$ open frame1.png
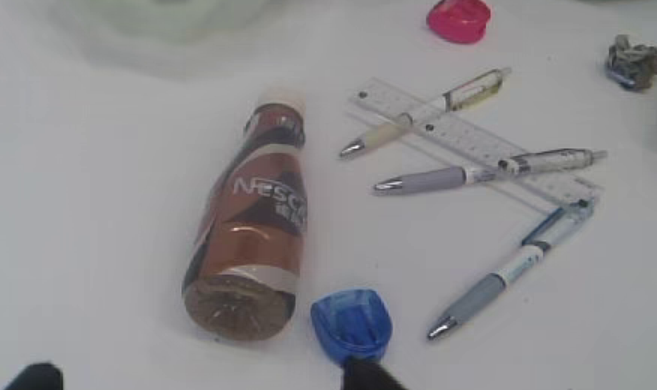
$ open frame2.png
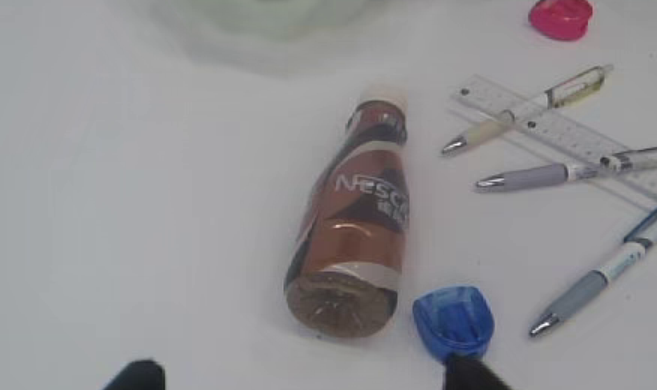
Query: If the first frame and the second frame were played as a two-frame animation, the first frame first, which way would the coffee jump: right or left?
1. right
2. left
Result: 1.
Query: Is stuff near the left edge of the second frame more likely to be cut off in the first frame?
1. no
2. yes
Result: 2.
